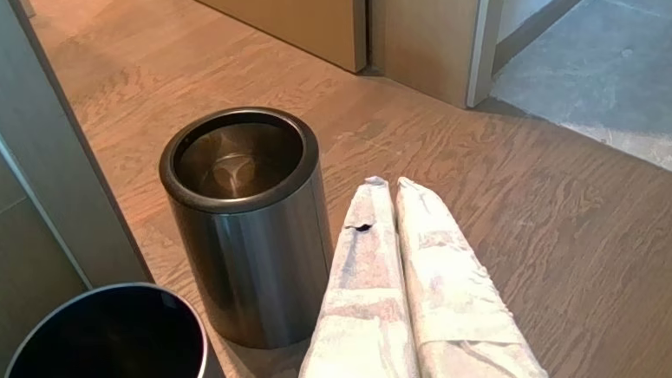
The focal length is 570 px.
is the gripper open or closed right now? it's closed, with the fingers nearly touching.
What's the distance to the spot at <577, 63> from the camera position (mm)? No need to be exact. Estimated at 1421 mm.
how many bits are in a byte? eight
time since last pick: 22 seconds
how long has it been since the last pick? 22 seconds
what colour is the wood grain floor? brown
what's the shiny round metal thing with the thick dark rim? a trash bin
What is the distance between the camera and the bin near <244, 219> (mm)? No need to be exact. 688 mm, roughly.
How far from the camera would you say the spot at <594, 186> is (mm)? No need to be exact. Close to 1105 mm.
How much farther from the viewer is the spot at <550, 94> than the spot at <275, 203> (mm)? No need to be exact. Roughly 639 mm.
